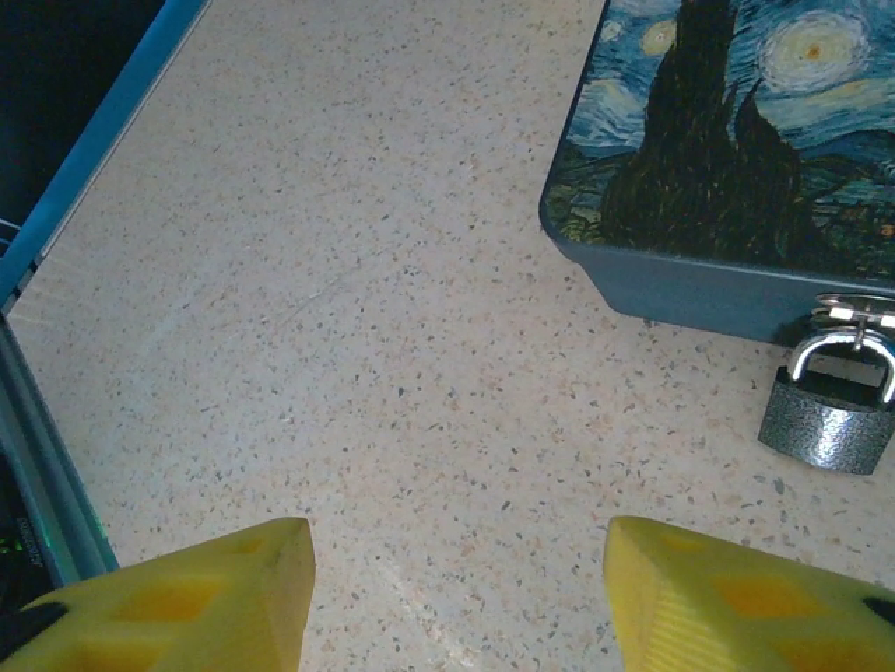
To approach the padlock at (828, 420) from its side facing toward the gripper, should you come in from the right or left, in the camera's view? -> left
Relative to the padlock at (828, 420), does the gripper go toward or away from it when sliding slightly right in the camera's view? -> toward
